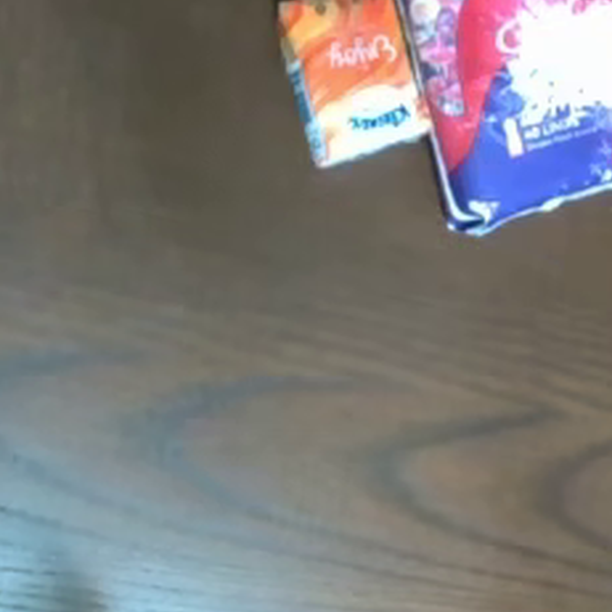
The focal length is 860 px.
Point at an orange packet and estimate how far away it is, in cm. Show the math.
Position in the image: (343, 30)
Opposite edges: (295, 87), (407, 55)
Apparent span = √((407 - 295)² + (87 - 55)²) = 116 px
Physical span ≈ 5.2 cm
Depth = focal length · physical span / apparent span = 860 · 5.2 / 116 = 38.6 cm
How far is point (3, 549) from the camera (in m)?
0.383
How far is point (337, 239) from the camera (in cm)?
42.1
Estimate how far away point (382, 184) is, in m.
0.427
